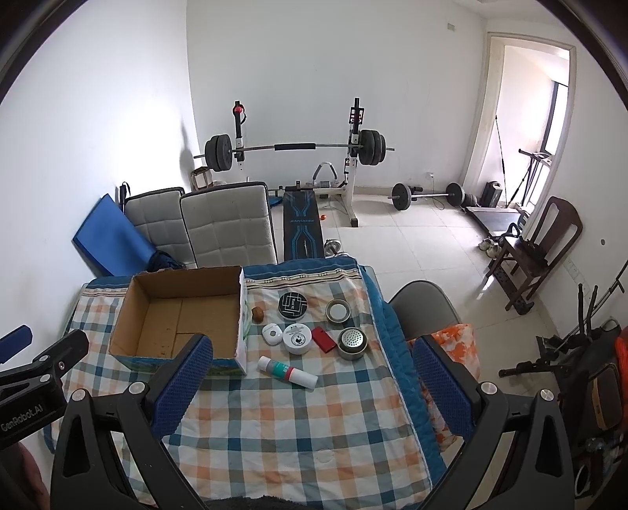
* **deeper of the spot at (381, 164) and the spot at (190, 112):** the spot at (381, 164)
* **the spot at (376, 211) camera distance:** 226 centimeters
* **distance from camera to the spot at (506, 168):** 217 centimeters
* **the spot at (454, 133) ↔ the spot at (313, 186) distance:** 168 centimeters
